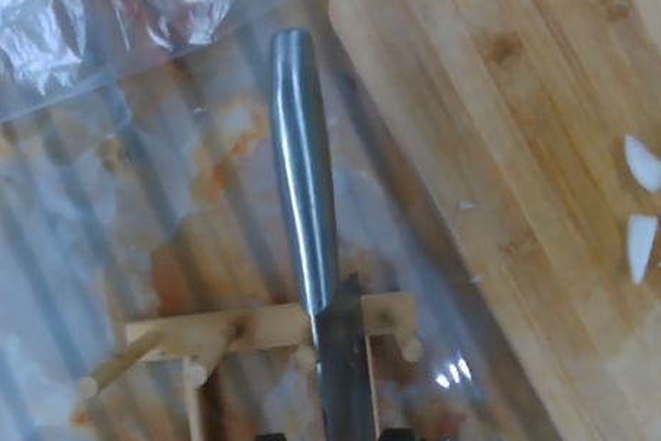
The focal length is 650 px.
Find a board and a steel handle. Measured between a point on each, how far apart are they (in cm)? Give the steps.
Board: at (515, 84), depth ≈ 34.4 cm
Steel handle: at (299, 122), depth ≈ 26.7 cm
Offset in the image plane ≈ 11.5 cm
Depth offset = 34.4 - 26.7 = 7.7 cm
Distance = sqrt(offset in the image plane^2 + depth offset^2) = sqrt(11.5^2 + 7.7^2) = 13.8 cm
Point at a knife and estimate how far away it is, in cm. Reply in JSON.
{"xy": [328, 296], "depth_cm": 27.6}
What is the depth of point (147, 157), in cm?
36.3
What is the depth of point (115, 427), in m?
0.374
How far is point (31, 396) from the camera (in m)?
0.373
